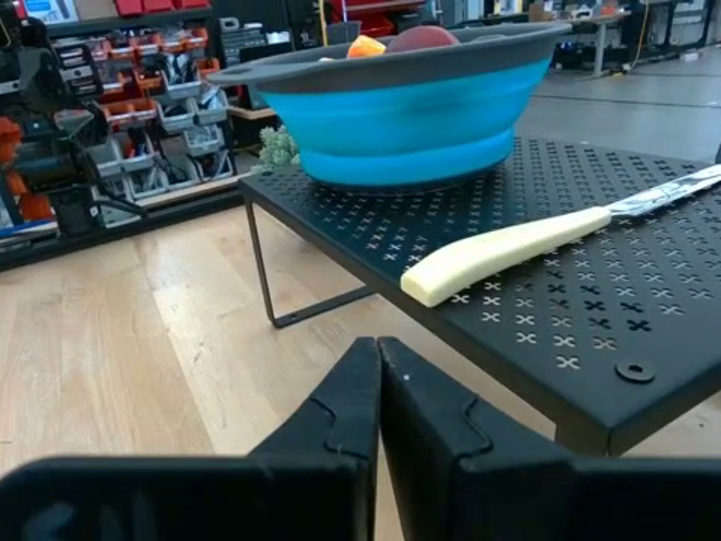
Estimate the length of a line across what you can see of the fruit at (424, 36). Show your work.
Real size ≈ 2.9 cm
Edges: (392, 41), (450, 33)
Size in the image = sqrt((450 - 392)^2 + (41 - 33)^2) = 59 px
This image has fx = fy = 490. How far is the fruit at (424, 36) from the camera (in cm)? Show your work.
Distance from the camera = focal length * real size / size in the image = 490 * 2.9 / 59 = 24.1 cm
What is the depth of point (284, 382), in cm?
37.3
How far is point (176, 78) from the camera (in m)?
2.229
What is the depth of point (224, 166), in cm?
242.1
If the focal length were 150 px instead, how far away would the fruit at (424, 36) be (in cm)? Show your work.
Distance from the camera = focal length * real size / size in the image = 150 * 2.9 / 59 = 7.4 cm
